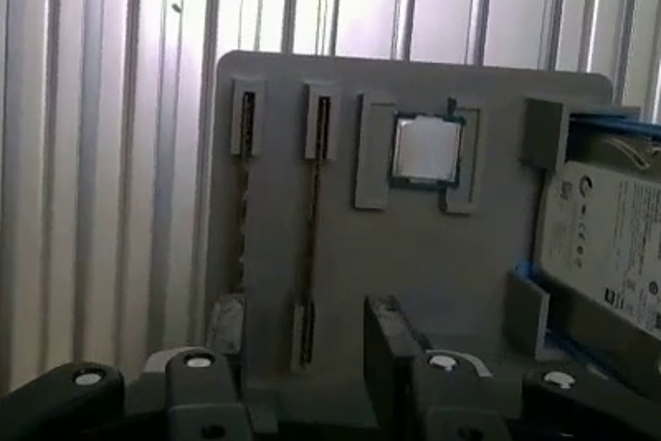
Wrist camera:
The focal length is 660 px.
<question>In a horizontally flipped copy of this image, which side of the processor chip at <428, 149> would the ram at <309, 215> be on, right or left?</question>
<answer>Right.</answer>
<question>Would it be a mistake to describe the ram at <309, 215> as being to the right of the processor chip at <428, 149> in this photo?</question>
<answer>Yes.</answer>
